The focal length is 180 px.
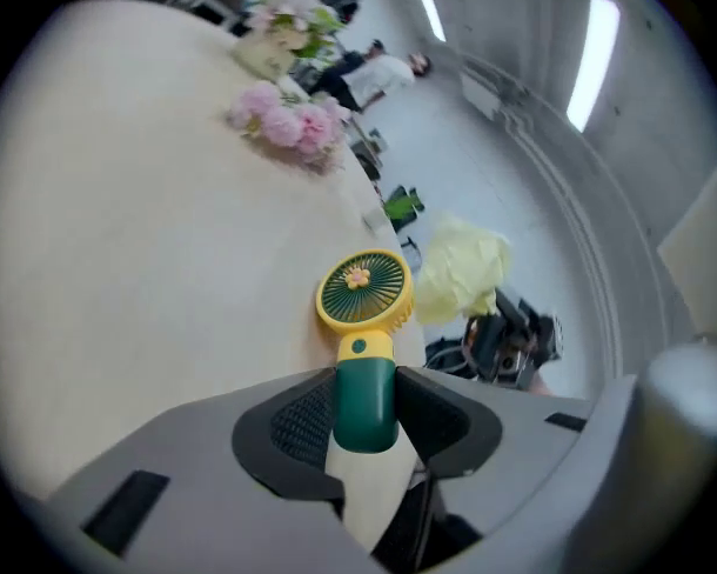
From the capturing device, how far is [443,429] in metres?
0.063

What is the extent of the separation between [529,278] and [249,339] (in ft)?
10.300

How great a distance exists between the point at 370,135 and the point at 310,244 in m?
3.876

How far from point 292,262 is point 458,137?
4027mm

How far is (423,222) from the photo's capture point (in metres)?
2.656

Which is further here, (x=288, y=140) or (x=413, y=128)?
(x=413, y=128)

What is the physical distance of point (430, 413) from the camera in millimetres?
73

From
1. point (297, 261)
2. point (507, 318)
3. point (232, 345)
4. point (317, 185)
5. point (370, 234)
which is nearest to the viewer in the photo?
point (232, 345)

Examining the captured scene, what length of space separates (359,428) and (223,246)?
138mm

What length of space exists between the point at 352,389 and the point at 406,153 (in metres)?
3.868

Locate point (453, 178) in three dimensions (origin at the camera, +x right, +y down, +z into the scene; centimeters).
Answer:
(157.4, -181.7, 247.1)

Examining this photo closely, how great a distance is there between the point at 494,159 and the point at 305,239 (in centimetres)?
373.6

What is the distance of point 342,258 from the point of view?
23.1cm

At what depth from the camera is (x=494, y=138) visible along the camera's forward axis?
83.45 inches

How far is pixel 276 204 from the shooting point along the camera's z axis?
0.491 ft

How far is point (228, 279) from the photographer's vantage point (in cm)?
9.2

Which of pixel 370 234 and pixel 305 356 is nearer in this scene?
pixel 305 356

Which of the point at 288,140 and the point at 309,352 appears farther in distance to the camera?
the point at 288,140

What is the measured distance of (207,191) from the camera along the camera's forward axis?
90 millimetres

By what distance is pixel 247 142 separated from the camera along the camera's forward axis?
13.3 cm

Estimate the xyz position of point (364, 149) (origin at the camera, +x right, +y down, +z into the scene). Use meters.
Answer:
(0.114, -2.713, 2.996)

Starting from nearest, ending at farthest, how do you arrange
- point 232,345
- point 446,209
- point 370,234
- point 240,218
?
point 232,345, point 240,218, point 370,234, point 446,209

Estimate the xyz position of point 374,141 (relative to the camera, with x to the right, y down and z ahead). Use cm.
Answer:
(27.9, -268.7, 273.0)
